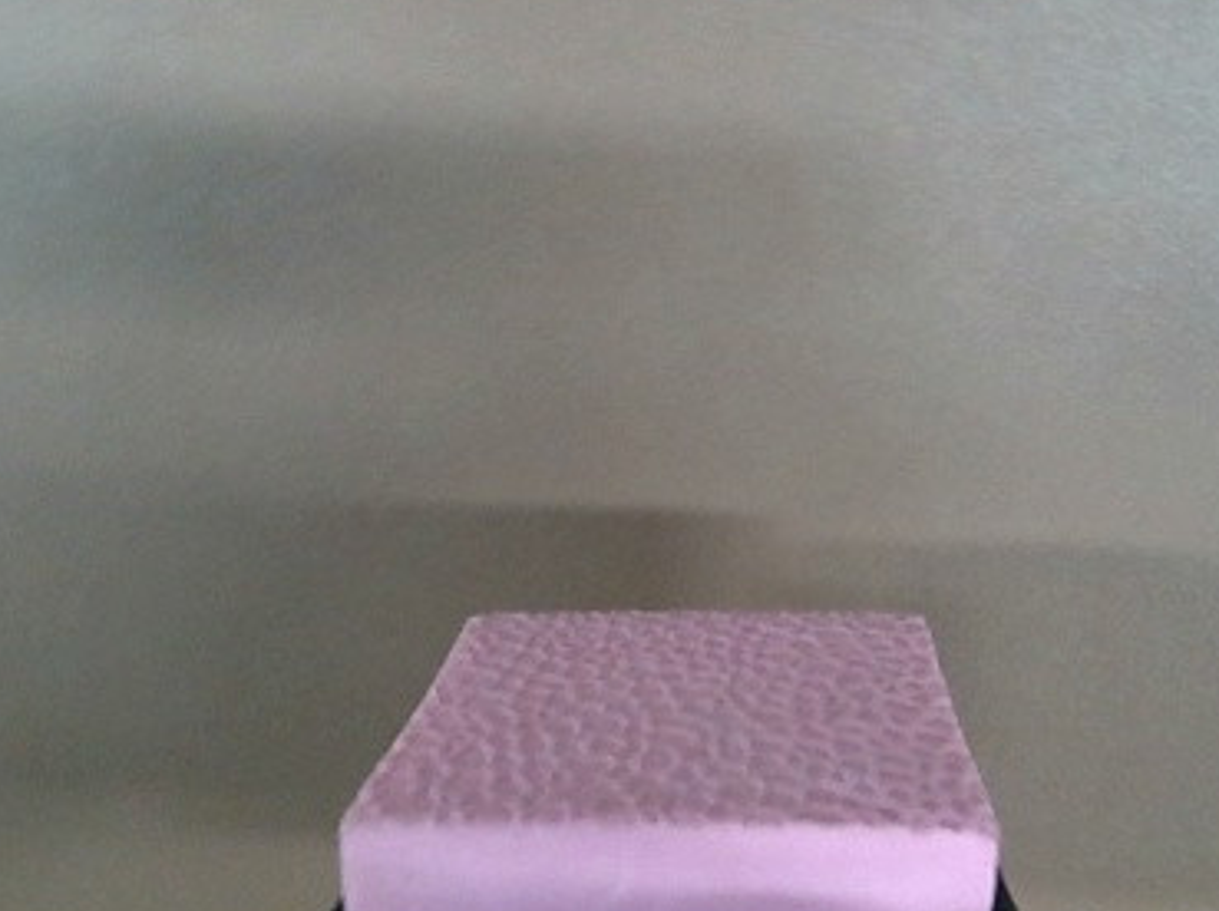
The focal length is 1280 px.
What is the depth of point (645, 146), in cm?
22.1
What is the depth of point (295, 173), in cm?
22.2
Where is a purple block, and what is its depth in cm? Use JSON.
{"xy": [675, 859], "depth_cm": 11.0}
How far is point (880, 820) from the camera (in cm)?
11.3
